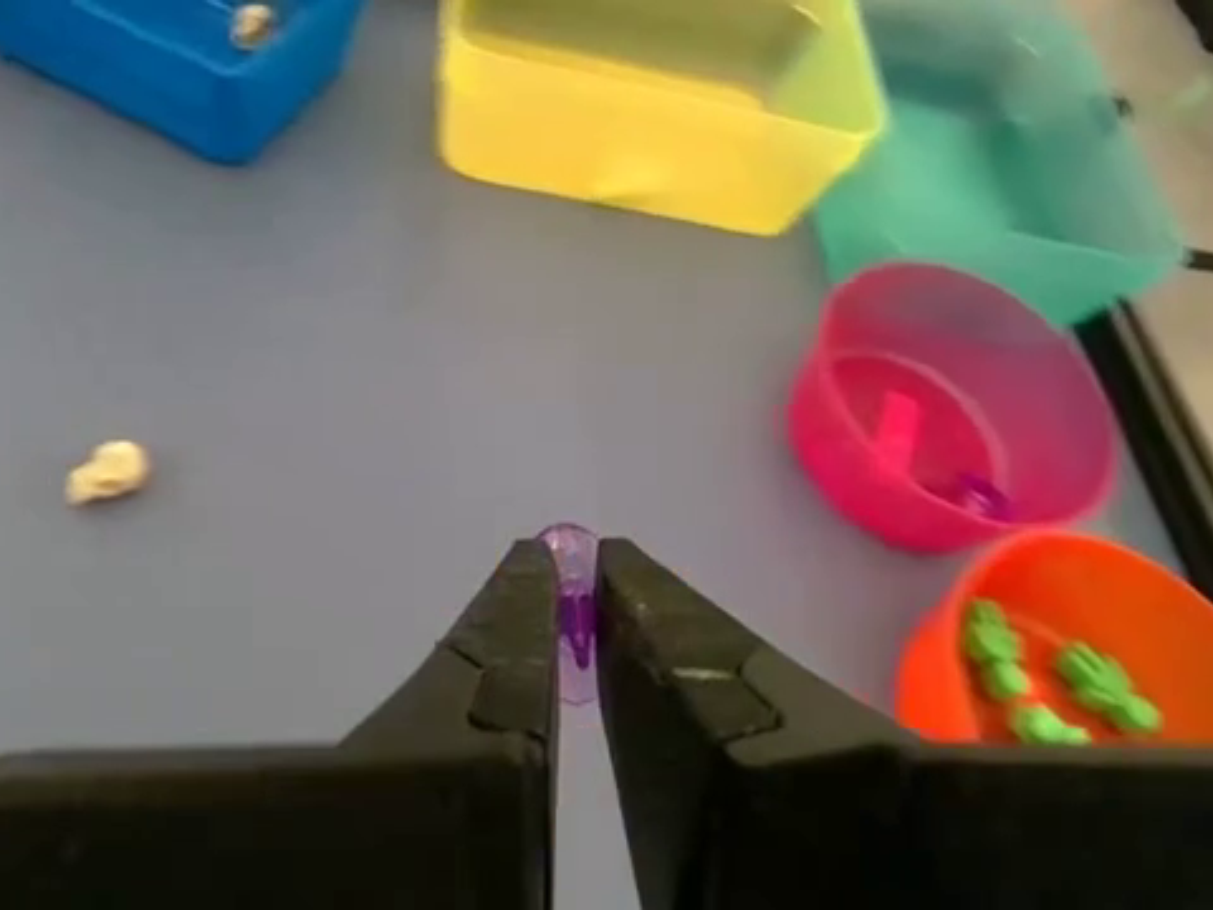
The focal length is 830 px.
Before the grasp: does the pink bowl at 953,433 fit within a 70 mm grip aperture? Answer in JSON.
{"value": false}
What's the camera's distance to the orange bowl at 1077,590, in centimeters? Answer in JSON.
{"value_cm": 29}
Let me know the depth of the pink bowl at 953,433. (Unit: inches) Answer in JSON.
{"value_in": 13}
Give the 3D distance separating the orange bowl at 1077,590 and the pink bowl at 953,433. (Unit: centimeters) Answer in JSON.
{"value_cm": 8}
